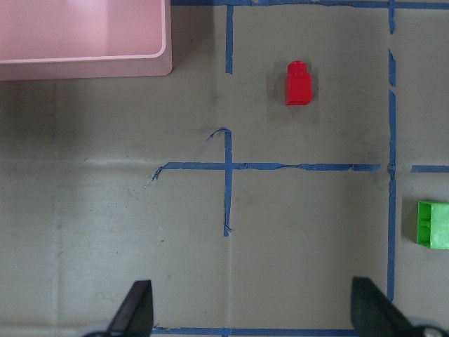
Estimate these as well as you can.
The Euclidean distance from the gripper fingertips to the green block @ 433,225 is 389 mm.
To touch the box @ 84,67, the robot must shift its gripper 188 mm to the left, 155 mm up and 261 mm forward.
In the gripper's forward direction, the gap from the tips to the red block @ 297,84 measures 301 mm.
